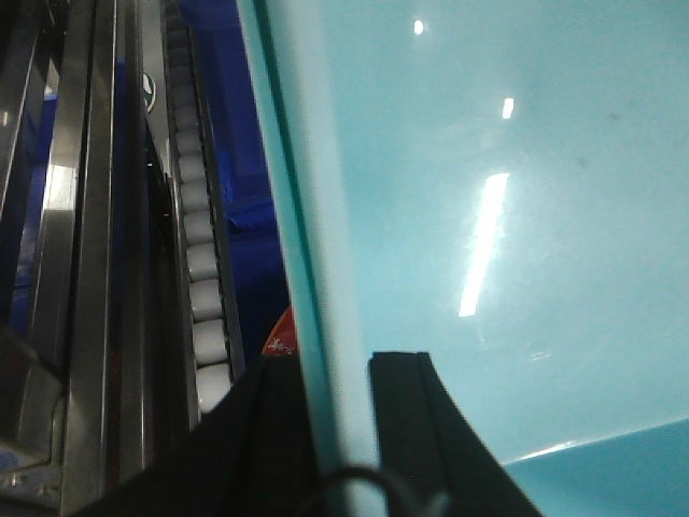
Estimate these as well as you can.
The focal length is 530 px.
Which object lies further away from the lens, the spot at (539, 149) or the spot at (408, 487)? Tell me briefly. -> The spot at (539, 149) is the farther one.
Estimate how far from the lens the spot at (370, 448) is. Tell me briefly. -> Depth: 78 mm.
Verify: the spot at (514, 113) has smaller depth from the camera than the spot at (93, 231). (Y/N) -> Y
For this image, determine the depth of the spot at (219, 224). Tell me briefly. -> 444 mm or so.
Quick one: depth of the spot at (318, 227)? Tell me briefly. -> About 90 mm.
